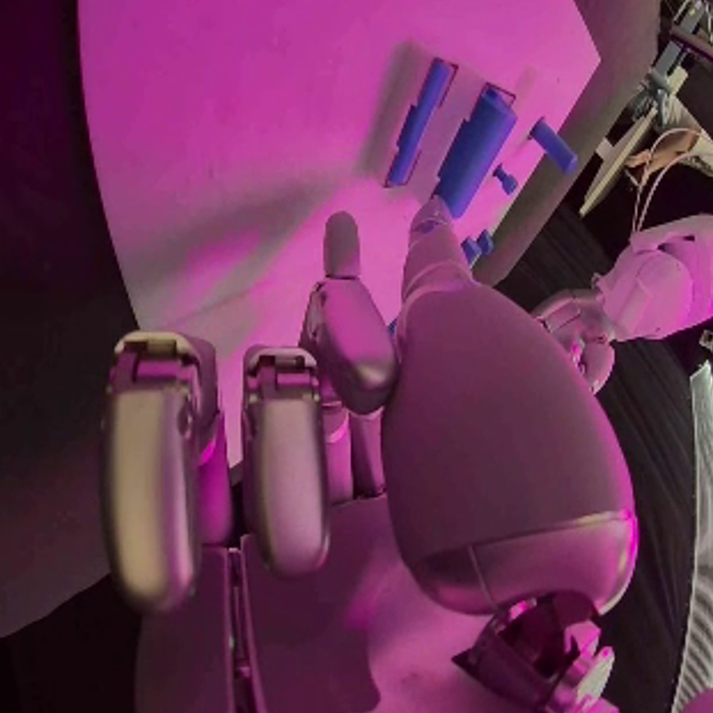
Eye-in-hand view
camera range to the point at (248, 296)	15 cm
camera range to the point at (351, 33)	8 cm
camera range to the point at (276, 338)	19 cm
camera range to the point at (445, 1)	9 cm
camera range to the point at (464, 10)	9 cm
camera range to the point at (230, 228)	11 cm
